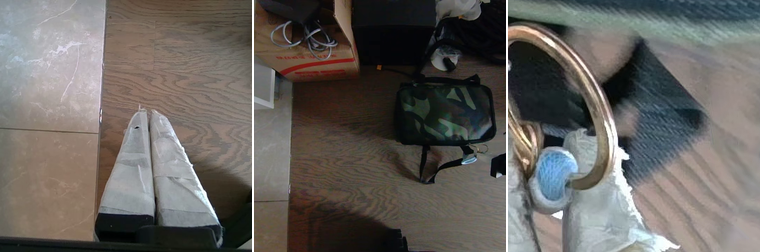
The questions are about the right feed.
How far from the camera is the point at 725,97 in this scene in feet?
0.852

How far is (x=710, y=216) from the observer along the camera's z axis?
0.888ft

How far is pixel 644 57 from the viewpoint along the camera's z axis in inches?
9.58

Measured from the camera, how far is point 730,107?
0.852 feet

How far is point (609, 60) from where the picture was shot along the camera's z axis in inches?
9.49

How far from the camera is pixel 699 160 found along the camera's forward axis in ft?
0.877

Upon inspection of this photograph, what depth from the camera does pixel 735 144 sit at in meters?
0.262
